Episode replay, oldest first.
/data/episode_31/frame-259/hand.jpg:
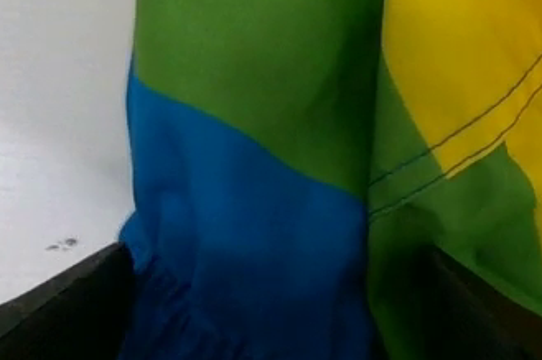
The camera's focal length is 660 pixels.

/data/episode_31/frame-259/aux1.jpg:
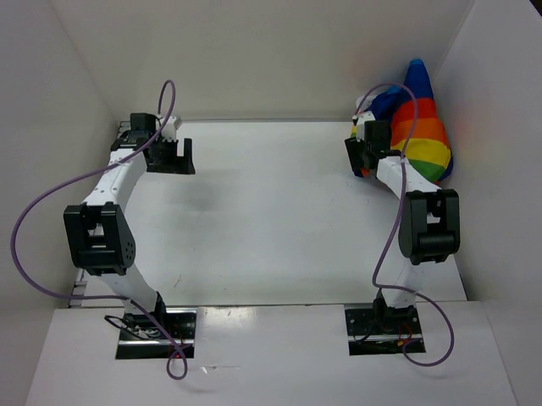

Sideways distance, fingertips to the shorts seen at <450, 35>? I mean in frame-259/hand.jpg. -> 4.3 cm to the right
